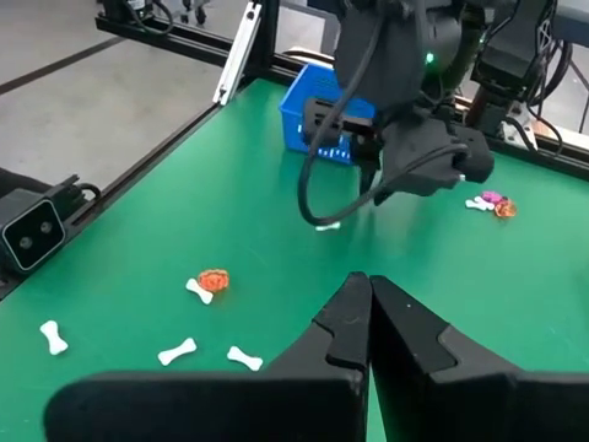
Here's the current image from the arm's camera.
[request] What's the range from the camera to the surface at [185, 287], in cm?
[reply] 33.3 centimeters
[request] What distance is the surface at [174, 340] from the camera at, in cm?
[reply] 29.8 centimeters
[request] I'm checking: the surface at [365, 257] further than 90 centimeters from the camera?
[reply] no
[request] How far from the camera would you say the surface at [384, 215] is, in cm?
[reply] 44.0 centimeters
